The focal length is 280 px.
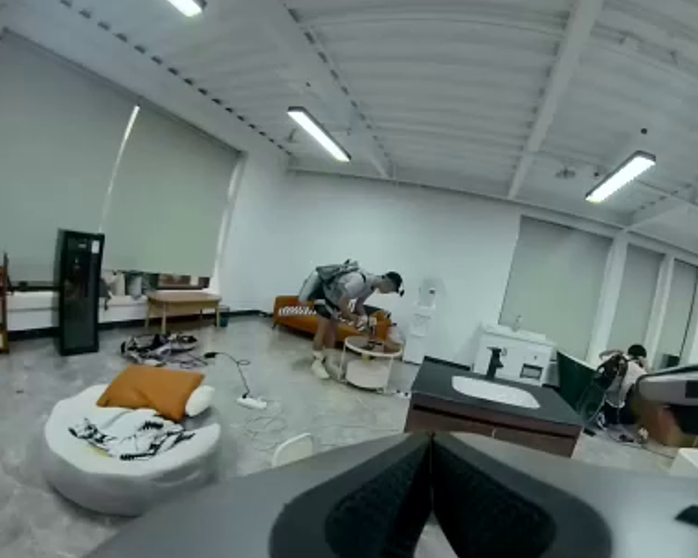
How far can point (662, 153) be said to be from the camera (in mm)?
1391

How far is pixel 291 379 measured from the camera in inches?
108.28

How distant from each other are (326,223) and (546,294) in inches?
148.38

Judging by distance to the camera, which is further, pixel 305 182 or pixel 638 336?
pixel 305 182

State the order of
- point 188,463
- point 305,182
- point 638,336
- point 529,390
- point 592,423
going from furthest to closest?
1. point 305,182
2. point 638,336
3. point 592,423
4. point 529,390
5. point 188,463

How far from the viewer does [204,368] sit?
259.7 centimetres

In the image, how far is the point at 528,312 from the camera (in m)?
3.53

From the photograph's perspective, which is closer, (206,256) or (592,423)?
(592,423)

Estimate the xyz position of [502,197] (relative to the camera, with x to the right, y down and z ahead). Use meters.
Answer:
(2.174, -1.253, 3.558)

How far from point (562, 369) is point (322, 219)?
4501 millimetres

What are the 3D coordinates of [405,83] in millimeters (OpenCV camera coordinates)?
(411, -1781, 2217)

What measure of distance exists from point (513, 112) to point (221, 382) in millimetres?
3561

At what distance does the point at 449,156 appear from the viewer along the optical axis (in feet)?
11.02

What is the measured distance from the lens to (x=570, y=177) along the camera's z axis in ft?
6.71

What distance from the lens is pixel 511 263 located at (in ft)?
11.88

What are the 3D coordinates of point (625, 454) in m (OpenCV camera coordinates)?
(2.559, 1.731, 1.498)

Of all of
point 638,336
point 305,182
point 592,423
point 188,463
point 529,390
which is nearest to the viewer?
point 188,463

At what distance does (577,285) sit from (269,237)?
17.296ft

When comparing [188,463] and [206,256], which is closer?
[188,463]

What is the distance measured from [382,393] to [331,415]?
29.49 inches

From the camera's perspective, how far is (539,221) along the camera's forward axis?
3.53m

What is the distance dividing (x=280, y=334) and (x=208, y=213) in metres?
2.08

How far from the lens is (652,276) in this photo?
273.0 centimetres
